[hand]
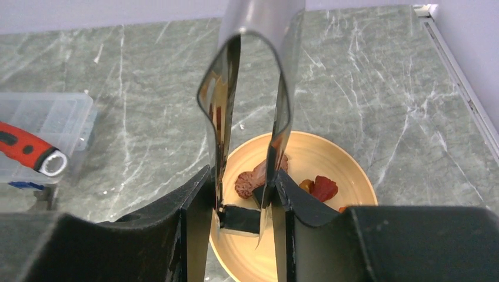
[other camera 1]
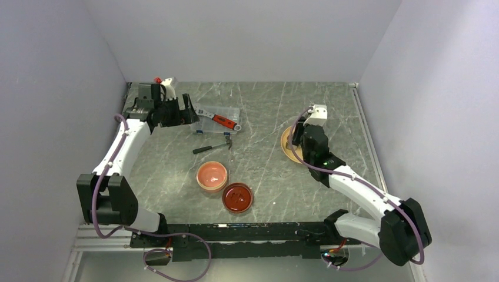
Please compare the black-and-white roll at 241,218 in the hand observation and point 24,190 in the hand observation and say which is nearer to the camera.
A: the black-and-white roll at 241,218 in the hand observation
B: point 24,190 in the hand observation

A

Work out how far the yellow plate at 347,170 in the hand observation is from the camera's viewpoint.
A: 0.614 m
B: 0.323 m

B

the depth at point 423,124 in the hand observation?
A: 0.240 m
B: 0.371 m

B

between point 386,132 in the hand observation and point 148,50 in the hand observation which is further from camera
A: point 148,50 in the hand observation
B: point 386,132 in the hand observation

A

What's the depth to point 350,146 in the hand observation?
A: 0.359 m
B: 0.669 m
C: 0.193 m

A

